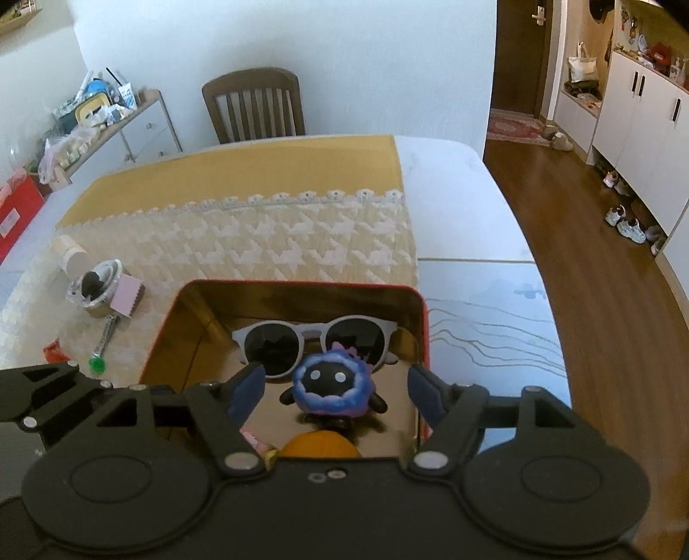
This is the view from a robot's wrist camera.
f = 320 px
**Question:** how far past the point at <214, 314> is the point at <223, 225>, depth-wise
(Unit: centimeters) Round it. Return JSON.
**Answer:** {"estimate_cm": 11}

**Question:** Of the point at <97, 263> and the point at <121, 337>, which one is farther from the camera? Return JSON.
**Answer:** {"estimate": "point at <97, 263>"}

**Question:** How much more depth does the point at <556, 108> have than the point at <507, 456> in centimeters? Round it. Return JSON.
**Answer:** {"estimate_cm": 186}

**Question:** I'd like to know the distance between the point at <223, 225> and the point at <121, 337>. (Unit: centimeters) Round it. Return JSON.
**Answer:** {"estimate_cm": 18}

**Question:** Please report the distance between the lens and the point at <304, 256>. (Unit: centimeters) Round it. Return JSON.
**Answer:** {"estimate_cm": 32}

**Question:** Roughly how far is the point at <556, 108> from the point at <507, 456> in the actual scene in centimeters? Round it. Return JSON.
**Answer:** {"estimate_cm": 307}

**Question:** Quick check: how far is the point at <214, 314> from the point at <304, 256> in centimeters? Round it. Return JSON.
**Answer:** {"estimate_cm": 11}

